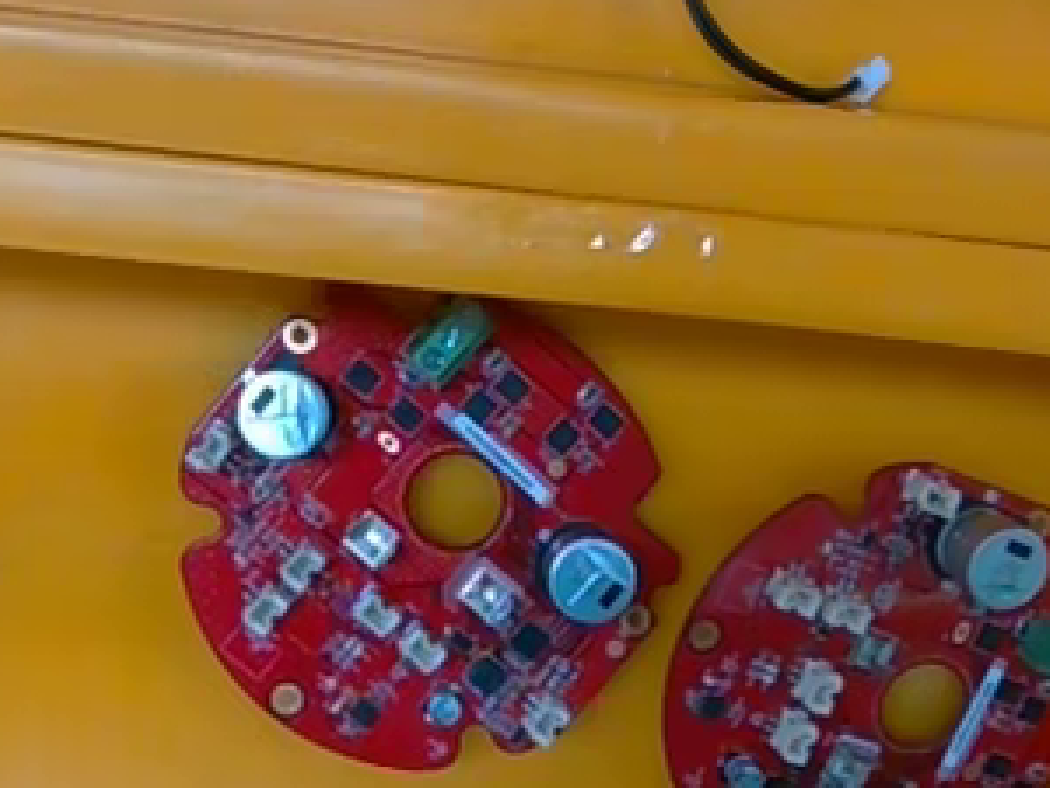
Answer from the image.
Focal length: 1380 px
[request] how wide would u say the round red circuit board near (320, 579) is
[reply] About 91 millimeters
